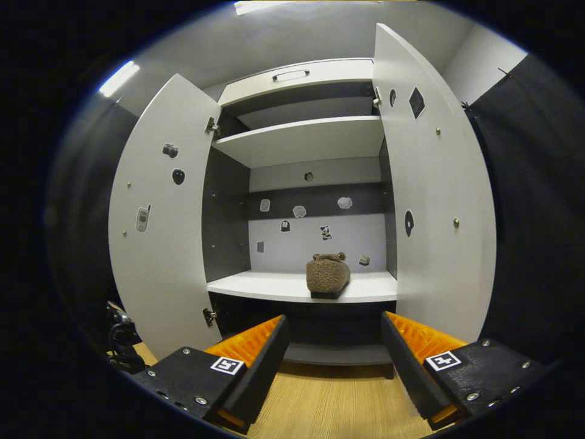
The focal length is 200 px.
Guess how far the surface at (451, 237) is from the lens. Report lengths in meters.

0.133 meters.

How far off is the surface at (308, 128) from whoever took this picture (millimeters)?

487 millimeters.

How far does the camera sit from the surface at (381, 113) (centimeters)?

38.1 centimeters.

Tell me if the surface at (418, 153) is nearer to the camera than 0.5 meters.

Yes.

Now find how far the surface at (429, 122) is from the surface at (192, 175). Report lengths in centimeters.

54.2 centimeters.

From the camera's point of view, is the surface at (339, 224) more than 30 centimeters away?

Yes.

